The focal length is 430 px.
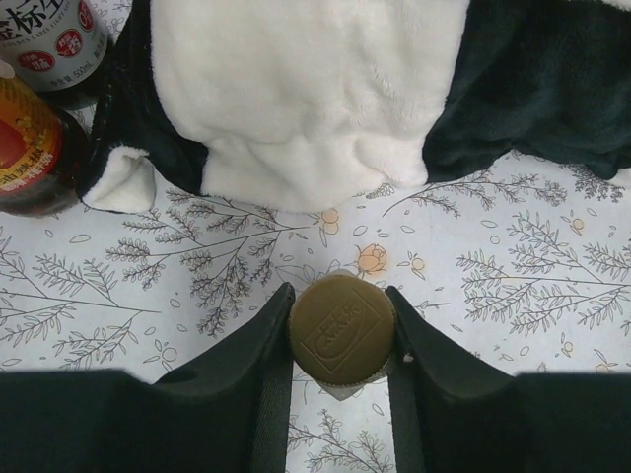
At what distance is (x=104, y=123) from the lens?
0.24 m

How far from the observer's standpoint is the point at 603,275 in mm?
268

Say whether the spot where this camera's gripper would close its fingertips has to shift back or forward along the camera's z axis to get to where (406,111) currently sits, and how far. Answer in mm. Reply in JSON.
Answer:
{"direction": "forward", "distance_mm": 60}

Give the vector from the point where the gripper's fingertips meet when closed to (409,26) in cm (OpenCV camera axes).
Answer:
(2.8, -10.5, 1.9)

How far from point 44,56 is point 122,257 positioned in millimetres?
113

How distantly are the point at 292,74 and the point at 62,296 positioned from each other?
0.607ft

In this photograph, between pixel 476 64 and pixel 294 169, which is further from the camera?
pixel 294 169

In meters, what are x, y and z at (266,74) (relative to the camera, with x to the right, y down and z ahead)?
(-0.021, -0.072, 0.190)

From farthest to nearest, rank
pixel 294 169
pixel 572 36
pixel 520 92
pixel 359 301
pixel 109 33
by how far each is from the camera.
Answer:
pixel 109 33, pixel 294 169, pixel 520 92, pixel 572 36, pixel 359 301

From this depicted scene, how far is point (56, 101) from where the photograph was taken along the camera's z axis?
0.857 feet

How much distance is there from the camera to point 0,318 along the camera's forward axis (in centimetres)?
25.2

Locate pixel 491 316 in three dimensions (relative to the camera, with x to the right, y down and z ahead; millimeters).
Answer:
(112, 51, 260)

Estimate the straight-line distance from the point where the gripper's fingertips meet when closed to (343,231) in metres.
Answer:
0.12

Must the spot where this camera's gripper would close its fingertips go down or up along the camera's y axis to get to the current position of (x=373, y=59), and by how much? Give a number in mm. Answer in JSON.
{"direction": "up", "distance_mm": 97}

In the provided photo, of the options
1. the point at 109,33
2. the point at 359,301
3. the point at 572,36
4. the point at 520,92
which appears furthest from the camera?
the point at 109,33

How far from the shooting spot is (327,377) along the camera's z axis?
0.10m

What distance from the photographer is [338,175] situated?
0.826 ft

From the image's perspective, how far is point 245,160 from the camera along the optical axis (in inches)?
10.11

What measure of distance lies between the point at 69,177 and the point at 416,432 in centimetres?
23.4

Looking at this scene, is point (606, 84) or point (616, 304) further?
point (616, 304)

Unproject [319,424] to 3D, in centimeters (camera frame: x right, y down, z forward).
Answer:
(0.3, 10.9, 24.4)

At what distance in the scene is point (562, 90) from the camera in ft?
0.60

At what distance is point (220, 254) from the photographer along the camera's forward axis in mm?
263

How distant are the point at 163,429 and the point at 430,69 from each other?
0.18 metres

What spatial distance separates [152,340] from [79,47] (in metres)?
0.17

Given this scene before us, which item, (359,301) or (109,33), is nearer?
(359,301)

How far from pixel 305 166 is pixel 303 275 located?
6.6 centimetres
